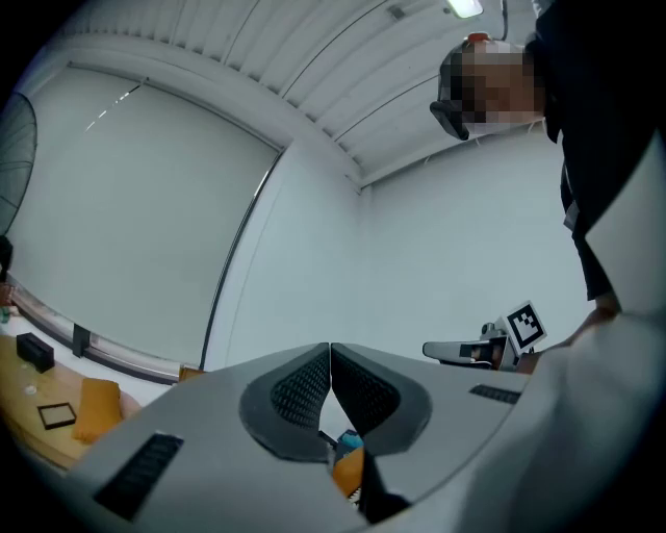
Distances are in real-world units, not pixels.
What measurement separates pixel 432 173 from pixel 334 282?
1443 millimetres

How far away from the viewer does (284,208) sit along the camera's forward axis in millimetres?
1110

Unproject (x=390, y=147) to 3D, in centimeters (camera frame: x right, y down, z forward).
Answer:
(67.3, -132.5, 141.8)

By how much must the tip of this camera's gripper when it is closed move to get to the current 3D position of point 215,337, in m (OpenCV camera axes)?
(-0.626, 0.330, 0.594)

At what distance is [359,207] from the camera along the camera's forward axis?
1.76 metres

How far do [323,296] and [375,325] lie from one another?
49.5cm

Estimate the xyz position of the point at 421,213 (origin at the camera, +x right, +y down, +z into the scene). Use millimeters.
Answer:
(818, -475, 1236)

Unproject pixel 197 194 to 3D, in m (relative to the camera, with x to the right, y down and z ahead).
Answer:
(-0.910, -0.505, 0.833)

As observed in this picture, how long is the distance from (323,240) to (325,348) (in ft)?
4.12

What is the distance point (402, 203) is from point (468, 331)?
1.25 metres

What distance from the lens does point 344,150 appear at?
1.58 meters

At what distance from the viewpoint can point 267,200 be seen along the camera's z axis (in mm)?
1027

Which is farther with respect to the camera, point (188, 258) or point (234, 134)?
point (234, 134)

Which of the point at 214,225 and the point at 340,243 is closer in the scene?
the point at 214,225

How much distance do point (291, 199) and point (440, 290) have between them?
1.30 meters

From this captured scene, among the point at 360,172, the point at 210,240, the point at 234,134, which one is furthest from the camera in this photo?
the point at 360,172

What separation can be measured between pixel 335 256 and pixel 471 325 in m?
1.14

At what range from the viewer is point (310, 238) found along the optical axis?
123.6 cm

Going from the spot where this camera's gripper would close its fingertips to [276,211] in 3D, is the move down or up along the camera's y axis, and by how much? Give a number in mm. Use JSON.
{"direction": "up", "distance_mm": 454}

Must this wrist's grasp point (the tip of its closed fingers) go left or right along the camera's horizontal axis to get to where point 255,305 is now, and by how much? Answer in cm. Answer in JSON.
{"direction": "left", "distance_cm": 45.8}

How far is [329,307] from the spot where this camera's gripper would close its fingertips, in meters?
1.18

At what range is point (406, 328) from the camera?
1039 millimetres

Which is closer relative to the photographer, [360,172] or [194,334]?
[194,334]

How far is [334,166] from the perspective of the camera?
1585 millimetres

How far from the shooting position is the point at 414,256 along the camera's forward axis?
1.18 meters

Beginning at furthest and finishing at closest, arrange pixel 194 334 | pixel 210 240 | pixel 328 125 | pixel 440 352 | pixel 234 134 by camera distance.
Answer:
pixel 328 125 → pixel 234 134 → pixel 210 240 → pixel 194 334 → pixel 440 352

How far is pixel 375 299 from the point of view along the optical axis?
1.31m
